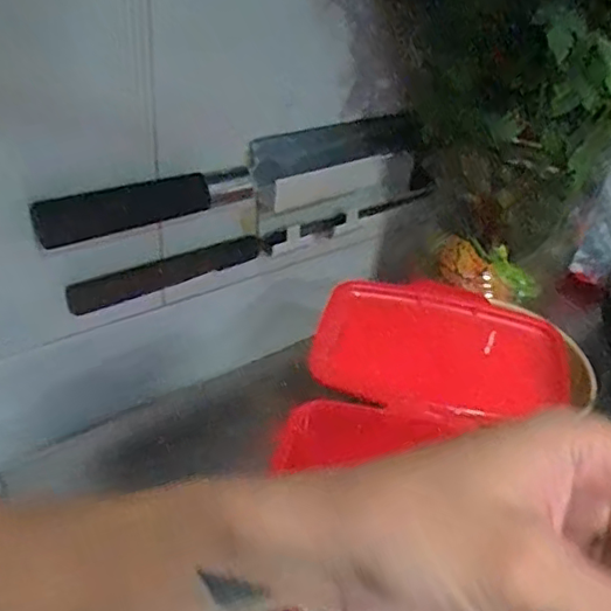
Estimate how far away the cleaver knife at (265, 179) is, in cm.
46.7
